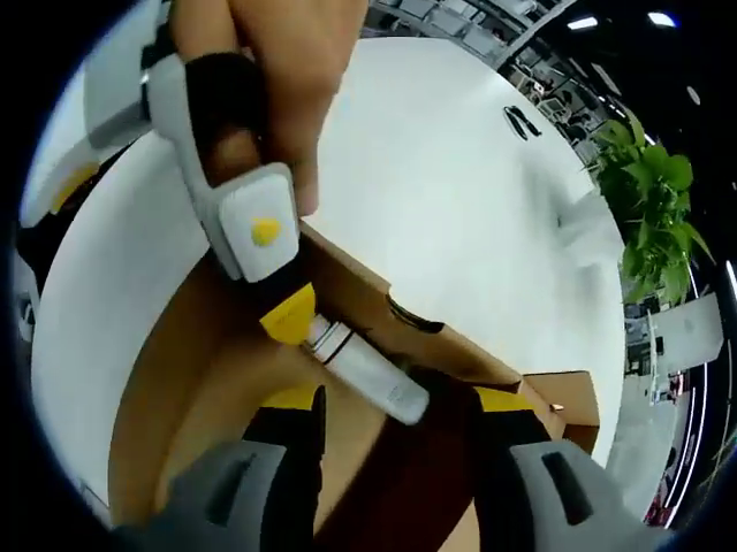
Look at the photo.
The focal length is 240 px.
So which is further, the surface at (x=380, y=260) or the surface at (x=306, y=366)?
The surface at (x=380, y=260)
Check whether the distance from the camera to the surface at (x=357, y=282) is below 7 inches.
Yes
Check which of the surface at (x=523, y=308) and the surface at (x=354, y=260) is farther from the camera.
The surface at (x=523, y=308)
Is the surface at (x=416, y=120) more than 24 inches from where the picture was taken?
No
What's the depth of the surface at (x=348, y=144) in this frame in inches?
9.1 inches
